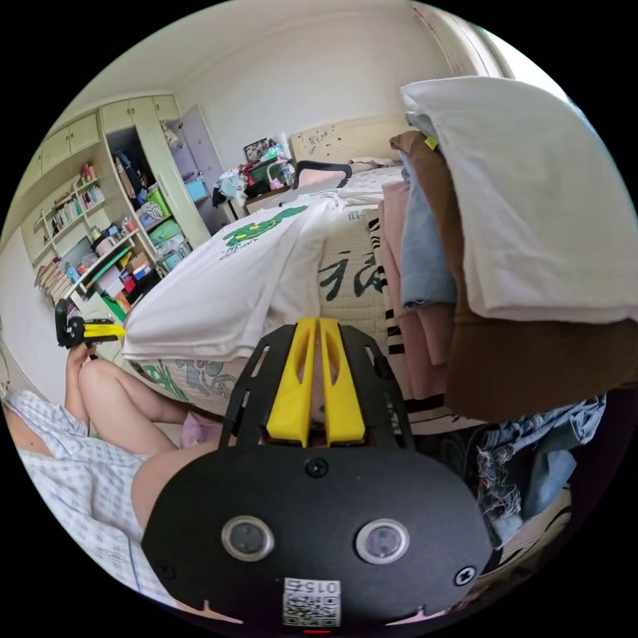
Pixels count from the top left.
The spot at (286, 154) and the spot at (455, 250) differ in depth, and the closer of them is the spot at (455, 250).
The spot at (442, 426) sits seven inches from the camera.
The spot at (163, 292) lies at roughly thirteen inches from the camera.
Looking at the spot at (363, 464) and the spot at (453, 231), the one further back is the spot at (453, 231).
